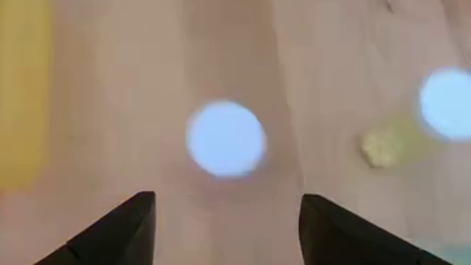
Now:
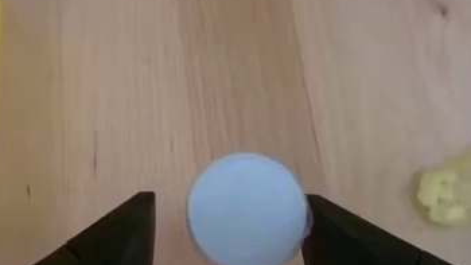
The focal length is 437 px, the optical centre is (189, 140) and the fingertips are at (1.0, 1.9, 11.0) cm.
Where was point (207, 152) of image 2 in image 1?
[204, 109]
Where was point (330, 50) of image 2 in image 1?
[299, 38]
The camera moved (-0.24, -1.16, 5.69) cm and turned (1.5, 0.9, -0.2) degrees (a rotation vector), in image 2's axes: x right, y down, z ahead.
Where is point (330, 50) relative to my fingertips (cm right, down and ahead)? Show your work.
In image 1: (299, 38)
Lens distortion: small
Without the rotation = (299, 38) rotated by (-1.5, -0.9, 0.2) degrees = (291, 51)
Shift in x = 291 − 330 = -39 px
Pixels from centre = 291 − 189 = 102 px
Depth = (focal length × move right − pixels from centre × move ahead) ÷ shift = (437 × (-0.24) − 102 × 5.69) ÷ (-39) = (-104.88 − 580.38) ÷ (-39) = -685.26 ÷ (-39) = 17.6 cm
Right of the camera = (x − centre x) × depth ÷ focal length = (330 − 189) × 17.6 ÷ 437 = 5.7 cm
Down from the camera = (y − centre y) × depth ÷ focal length = (50 − 140) × 17.6 ÷ 437 = -3.6 cm
Offset = (right, down, depth) − fingertips = (5.7, -3.6, 17.6) − (1.0, 1.9, 11.0) = (4.7, -5.5, 6.6) cm
Is that point where the fingertips would close? no
